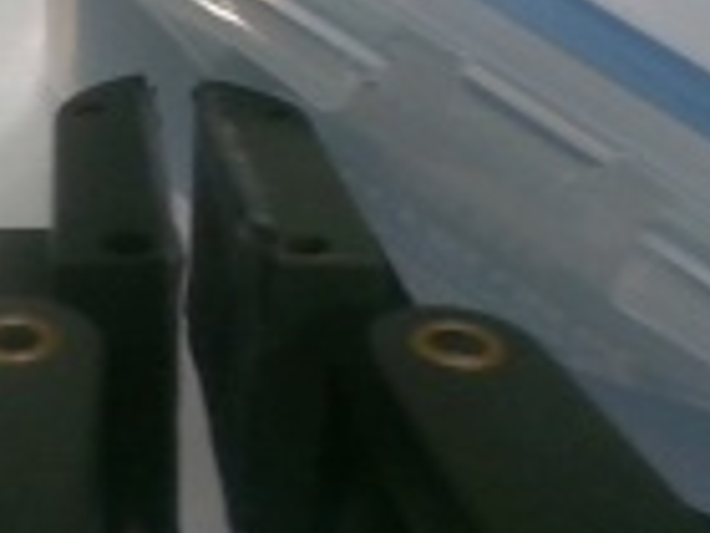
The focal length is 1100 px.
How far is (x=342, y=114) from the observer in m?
0.11

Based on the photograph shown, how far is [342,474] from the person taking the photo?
8.3 centimetres

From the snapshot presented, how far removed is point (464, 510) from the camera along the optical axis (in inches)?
2.54

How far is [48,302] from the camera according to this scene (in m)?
0.08

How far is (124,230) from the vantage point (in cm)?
8.6

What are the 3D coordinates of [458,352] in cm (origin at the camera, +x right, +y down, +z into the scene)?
(0.7, 0.6, 7.9)

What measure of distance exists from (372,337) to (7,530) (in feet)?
0.10

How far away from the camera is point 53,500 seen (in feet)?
0.20

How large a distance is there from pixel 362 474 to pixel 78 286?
25 mm

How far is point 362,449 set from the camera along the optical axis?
3.11 inches

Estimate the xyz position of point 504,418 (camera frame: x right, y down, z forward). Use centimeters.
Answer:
(0.9, 0.9, 7.3)

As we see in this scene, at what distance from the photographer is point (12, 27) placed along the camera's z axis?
0.491 feet
